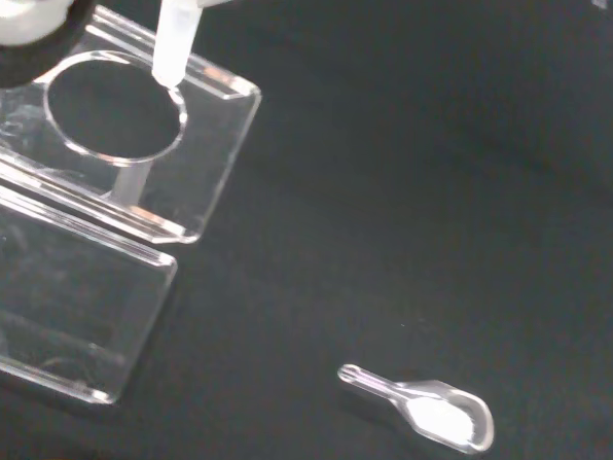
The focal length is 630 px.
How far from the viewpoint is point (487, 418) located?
41.9 centimetres

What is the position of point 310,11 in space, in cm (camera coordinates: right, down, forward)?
(0.3, -19.1, 55.5)

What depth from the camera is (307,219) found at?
44.6 cm

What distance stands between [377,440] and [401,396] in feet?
0.11

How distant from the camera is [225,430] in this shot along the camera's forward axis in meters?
0.36

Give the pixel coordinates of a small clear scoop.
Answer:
(432, 412)

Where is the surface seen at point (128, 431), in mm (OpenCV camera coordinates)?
(-95, 108, 337)

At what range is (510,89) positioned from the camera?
61.1cm

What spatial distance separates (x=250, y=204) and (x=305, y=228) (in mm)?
43

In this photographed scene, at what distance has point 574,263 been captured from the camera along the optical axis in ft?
1.73

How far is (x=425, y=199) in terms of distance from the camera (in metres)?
0.50

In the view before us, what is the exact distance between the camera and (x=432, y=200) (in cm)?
50.2

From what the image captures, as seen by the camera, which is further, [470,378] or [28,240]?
[470,378]

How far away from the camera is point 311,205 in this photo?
0.45 m

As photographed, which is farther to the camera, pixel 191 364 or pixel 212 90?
pixel 191 364

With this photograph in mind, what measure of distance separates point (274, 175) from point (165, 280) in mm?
118

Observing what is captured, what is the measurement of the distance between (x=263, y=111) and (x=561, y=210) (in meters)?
0.28

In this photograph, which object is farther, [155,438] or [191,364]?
[191,364]
